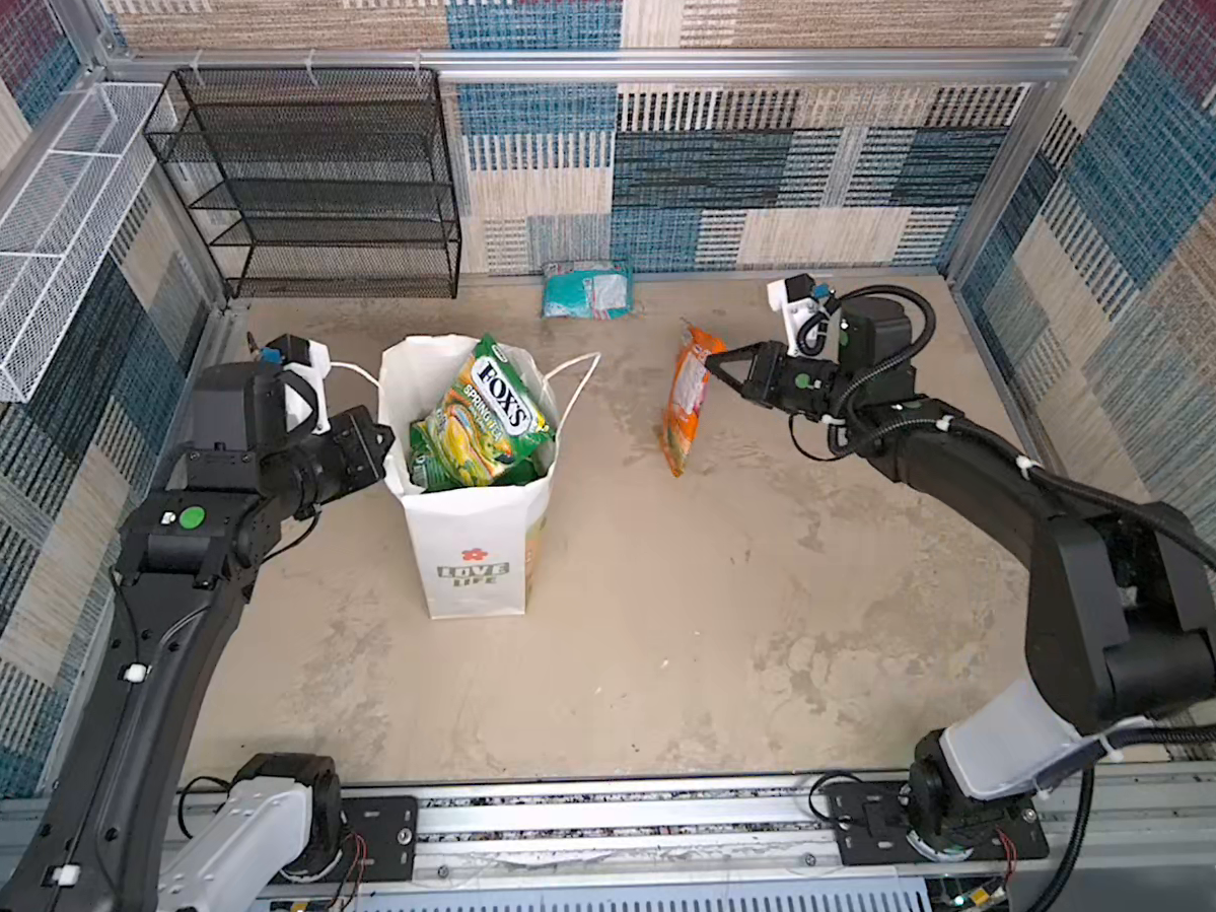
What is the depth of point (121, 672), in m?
0.435
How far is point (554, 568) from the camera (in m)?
0.935
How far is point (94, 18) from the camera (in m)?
0.910
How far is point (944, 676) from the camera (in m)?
0.850
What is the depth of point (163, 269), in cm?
112.3
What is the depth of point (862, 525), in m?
0.967
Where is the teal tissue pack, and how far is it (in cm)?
(565, 292), 118.7 cm
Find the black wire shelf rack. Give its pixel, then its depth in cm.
(300, 182), 112.5 cm
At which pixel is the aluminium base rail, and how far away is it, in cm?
(1204, 866), 75.0 cm
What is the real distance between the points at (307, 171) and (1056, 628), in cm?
102.8
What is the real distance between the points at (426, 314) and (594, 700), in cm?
61.4
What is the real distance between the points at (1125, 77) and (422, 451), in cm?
92.8
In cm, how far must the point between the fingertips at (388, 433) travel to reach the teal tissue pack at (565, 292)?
50.2
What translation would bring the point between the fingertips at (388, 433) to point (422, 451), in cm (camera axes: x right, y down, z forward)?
1.3, 3.2, 11.3
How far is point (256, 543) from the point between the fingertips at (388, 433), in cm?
24.9
